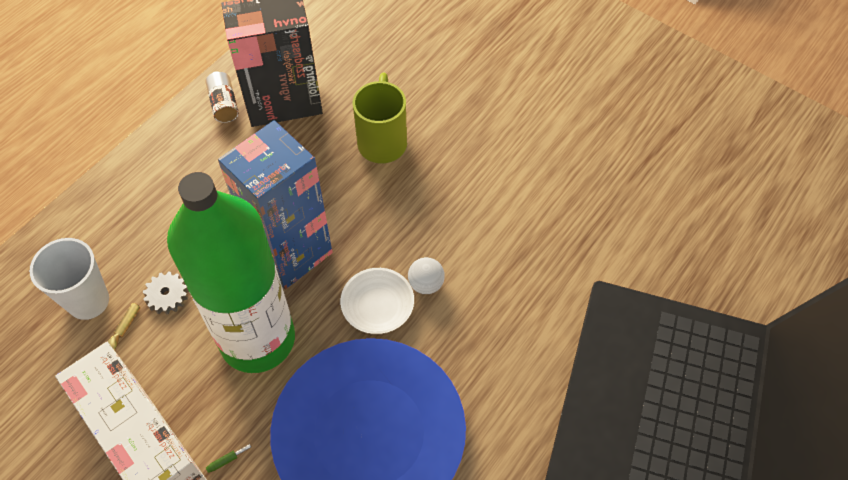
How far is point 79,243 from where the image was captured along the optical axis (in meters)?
0.98

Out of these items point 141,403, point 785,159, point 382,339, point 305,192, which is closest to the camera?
point 141,403

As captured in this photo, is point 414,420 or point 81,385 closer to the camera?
point 81,385

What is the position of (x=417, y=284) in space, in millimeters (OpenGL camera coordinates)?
(-7, -51, -1017)

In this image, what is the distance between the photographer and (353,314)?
3.358 ft

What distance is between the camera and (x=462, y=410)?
95.4cm

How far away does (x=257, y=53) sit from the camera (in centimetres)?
105.7

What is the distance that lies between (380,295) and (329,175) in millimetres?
187

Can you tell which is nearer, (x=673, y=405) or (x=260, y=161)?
(x=260, y=161)

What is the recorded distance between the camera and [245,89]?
3.627 ft

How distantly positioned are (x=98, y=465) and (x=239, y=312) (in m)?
0.25

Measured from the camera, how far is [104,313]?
3.390 ft

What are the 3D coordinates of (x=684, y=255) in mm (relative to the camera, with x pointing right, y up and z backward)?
(315, -19, -1070)

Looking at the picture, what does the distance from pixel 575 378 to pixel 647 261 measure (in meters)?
0.18

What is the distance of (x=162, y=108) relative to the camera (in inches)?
46.73

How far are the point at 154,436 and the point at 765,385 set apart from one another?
2.102 ft

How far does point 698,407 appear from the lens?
0.96 m
